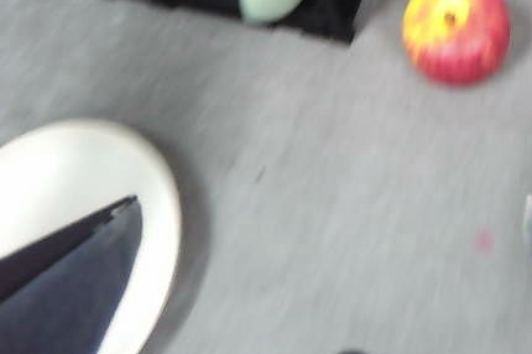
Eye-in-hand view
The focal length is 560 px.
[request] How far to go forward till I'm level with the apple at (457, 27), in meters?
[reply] Approximately 0.228 m.
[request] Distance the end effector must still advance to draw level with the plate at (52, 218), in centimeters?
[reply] Approx. 24.1 cm.
